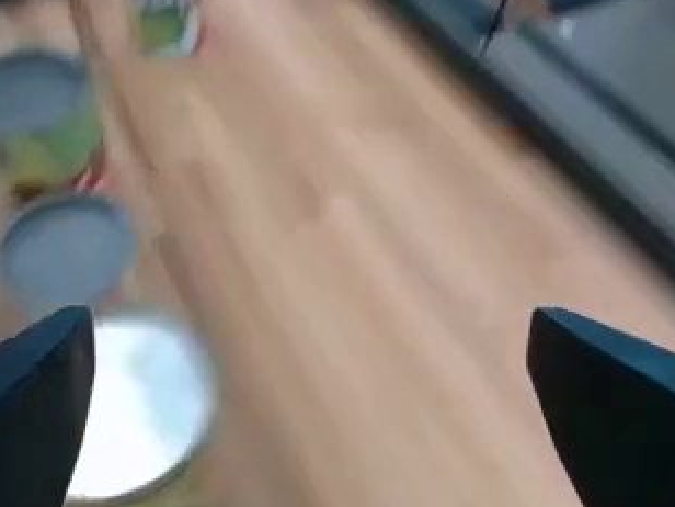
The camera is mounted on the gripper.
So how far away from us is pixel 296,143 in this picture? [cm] 50.2
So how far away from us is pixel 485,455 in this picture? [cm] 37.8
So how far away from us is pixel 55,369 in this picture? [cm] 8.7
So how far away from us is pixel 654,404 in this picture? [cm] 8.5
